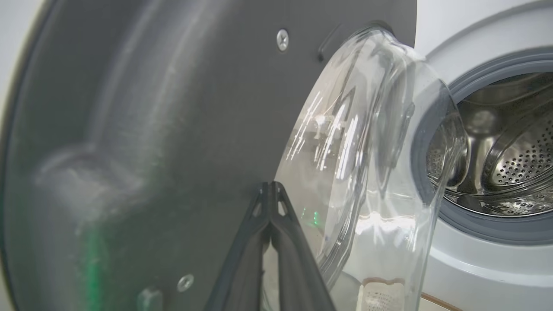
What's the distance to the spot at pixel (509, 268) from the camera position? Roughly is fine.
Answer: From the look of it, the spot at pixel (509, 268) is 0.37 m from the camera.
Which one is more distant from the lens: the spot at pixel (488, 162) or the spot at pixel (468, 288)?
Answer: Ranking the spot at pixel (488, 162) and the spot at pixel (468, 288) by depth, the farther comes out as the spot at pixel (488, 162).
Depth to the spot at pixel (484, 30), please. Roughly is fine.
Answer: Measured from the camera, the spot at pixel (484, 30) is 0.29 m away.
Give me the depth of the spot at pixel (504, 266). Roughly is fine.
Answer: The depth of the spot at pixel (504, 266) is 0.38 m.
Please compute the straight-line distance between the spot at pixel (504, 266) and the spot at pixel (509, 268). Roughly is fine.
Answer: A string stretched from the spot at pixel (504, 266) to the spot at pixel (509, 268) would measure 0.01 m.
How far from the spot at pixel (488, 162) is the spot at pixel (468, 288)? Roughly is fine.
Answer: The actual distance between the spot at pixel (468, 288) and the spot at pixel (488, 162) is close to 0.37 m.
Could you tell me how far apart the spot at pixel (461, 236) and the spot at pixel (484, 30) really are? Roughly is fine.
Answer: The vector from the spot at pixel (461, 236) to the spot at pixel (484, 30) has a length of 0.37 m.
